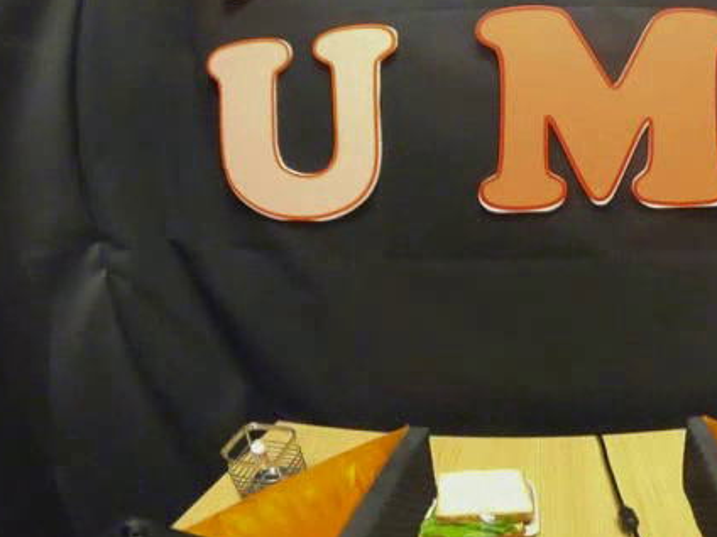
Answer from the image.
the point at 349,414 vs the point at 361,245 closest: The point at 361,245
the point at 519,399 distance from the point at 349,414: 28.0 cm
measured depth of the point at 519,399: 73.0 cm
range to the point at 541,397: 71.8 cm
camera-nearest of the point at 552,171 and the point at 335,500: The point at 335,500
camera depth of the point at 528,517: 51.1 cm
